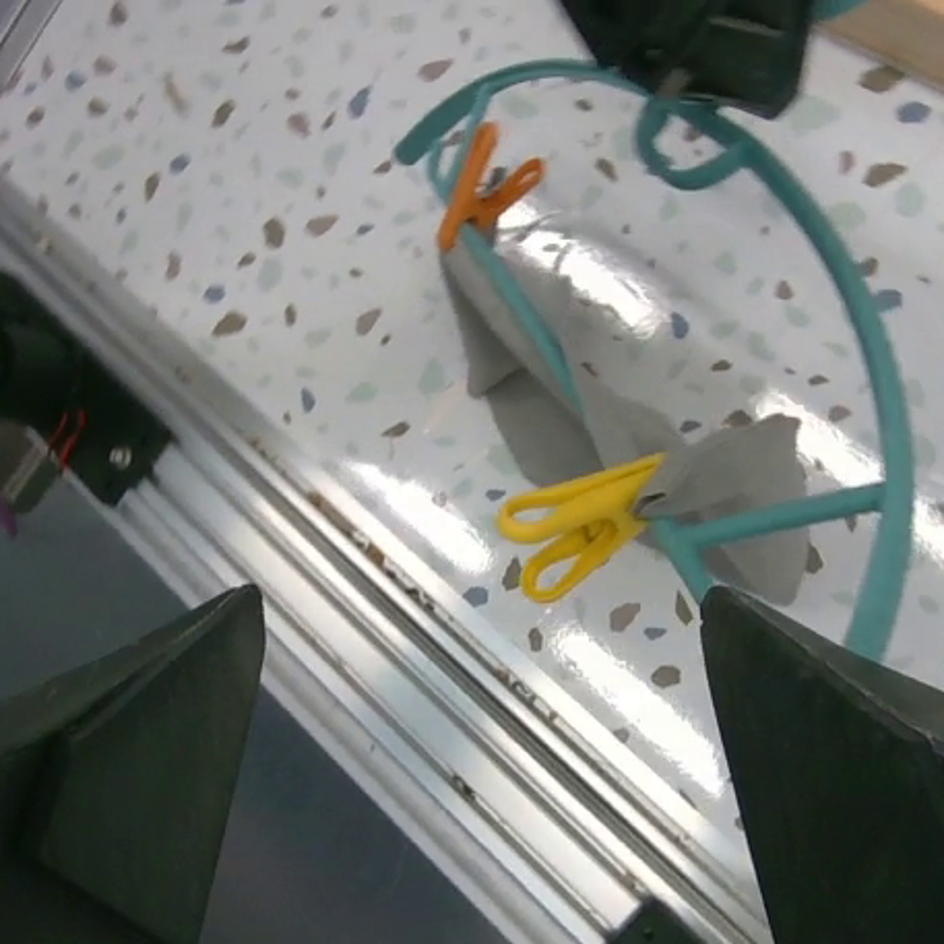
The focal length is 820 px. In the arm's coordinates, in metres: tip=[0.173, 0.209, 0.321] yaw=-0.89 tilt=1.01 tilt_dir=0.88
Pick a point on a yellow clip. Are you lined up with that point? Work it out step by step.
Yellow clip: pixel (581, 531)
Where the gripper would land if it went straight down: (660, 595)
Gap right in the image ≈ 0.002 m
Gap up in the image ≈ 0.019 m
Image right, in the arm's axes = (cos(yaw), sin(yaw)) = (cos(-0.89), sin(-0.89)) = (0.629, -0.777)
Image up, in the arm's axes = (-sin(yaw), cos(yaw)) = (0.777, 0.629)
Move = gap right × image right + gap up × image up = 0.002 × (0.629, -0.777) + 0.019 × (0.777, 0.629) = (0.016, 0.010) m
New position = tip + move = (0.173, 0.209) + (0.016, 0.010) = (0.189, 0.219) m
Length of the move = √(0.016² + 0.010²) = 0.019 m
Lined up (within 0.02 m)? 0.019 < 0.02, so yes
